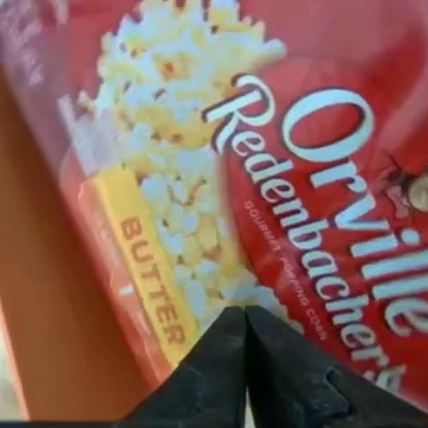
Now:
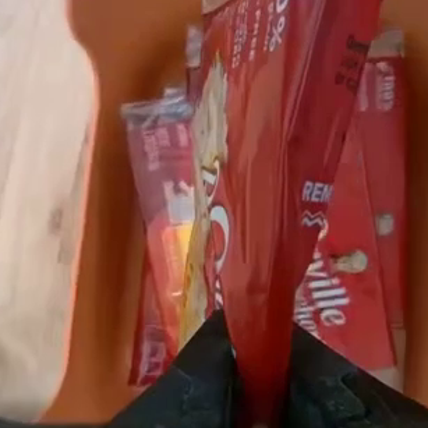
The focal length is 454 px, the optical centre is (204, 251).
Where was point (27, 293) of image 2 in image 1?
hidden
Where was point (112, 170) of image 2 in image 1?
[26, 156]
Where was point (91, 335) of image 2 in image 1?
[72, 395]
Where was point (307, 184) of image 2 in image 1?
moved
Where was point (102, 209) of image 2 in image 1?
[26, 217]
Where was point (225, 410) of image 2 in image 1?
on the gripper
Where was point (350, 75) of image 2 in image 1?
moved
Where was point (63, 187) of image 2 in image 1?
hidden
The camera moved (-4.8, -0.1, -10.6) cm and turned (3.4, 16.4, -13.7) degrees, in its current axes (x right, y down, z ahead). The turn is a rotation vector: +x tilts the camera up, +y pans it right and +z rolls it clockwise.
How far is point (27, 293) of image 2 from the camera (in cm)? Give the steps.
Match in image 1: hidden, so can't triangulate
Depth: about 31.9 cm
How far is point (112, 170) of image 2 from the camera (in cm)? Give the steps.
Match in image 1: (26, 156)
Lens distortion: small
With the camera's turn undone = (26, 156) rotated by (-3.4, -16.4, 13.7) degrees = (-111, 108)
Shift in x = -111 - 112 = -223 px
Pixels from centre = -111 - 204 = -315 px
Depth = (focal length * move right - pixels from centre * move ahead) / shift = (454 * (-4.8) - (-315) * (-10.6)) / (-223) = (-2179.2 - 3339) / (-223) = -5518.2 / (-223) = 24.7 cm
